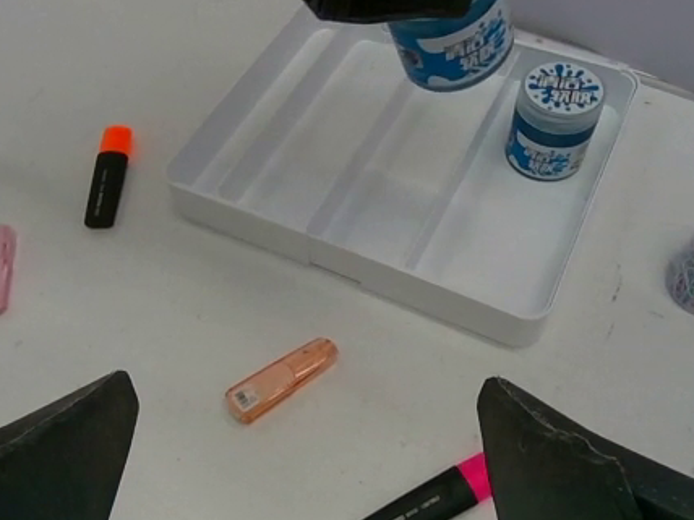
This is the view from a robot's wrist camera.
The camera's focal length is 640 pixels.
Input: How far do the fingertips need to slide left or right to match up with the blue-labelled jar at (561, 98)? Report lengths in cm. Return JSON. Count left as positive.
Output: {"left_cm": -17.4}
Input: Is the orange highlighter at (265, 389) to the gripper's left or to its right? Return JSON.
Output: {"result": "left"}
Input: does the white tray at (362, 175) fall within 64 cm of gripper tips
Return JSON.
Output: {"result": true}
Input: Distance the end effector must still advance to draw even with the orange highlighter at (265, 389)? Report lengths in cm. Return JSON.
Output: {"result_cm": 15.5}
